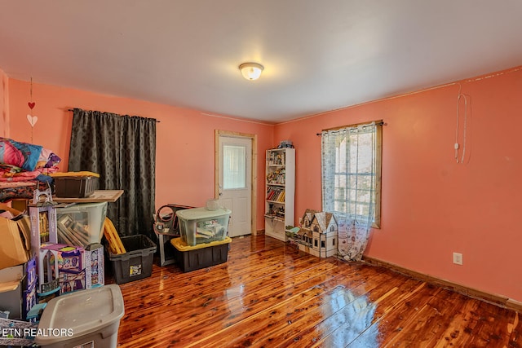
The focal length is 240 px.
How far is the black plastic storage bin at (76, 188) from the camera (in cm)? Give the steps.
Endpoints: (54, 186), (98, 186)
Actual span ≈ 38.5 cm
Apparent span = 98 − 54 = 44 px
Distance = focal length × actual span ÷ apparent span = 240 × 38.5 ÷ 44 = 210.0 cm
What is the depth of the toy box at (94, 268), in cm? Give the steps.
Endpoints: (93, 243), (94, 287)
Actual span ≈ 35.2 cm
Apparent span = √((94 − 93)² + (287 − 243)²) = 44 px
Distance = focal length × actual span ÷ apparent span = 240 × 35.2 ÷ 44 = 192.0 cm
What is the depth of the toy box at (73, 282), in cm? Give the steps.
Endpoints: (58, 282), (85, 282)
Actual span ≈ 17.4 cm
Apparent span = 85 − 58 = 27 px
Distance = focal length × actual span ÷ apparent span = 240 × 17.4 ÷ 27 = 154.7 cm
